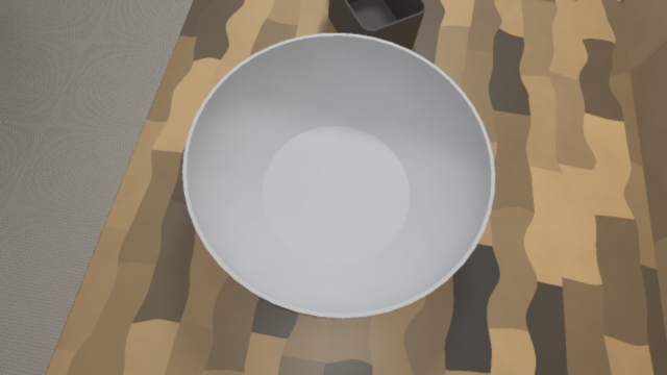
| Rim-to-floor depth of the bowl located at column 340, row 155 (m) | 0.081 |
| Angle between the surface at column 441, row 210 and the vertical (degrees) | 41 |
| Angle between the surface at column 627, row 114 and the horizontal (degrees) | 0 |
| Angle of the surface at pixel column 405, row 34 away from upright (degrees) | 0 |
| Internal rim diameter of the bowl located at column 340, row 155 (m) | 0.247 |
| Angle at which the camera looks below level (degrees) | 69 |
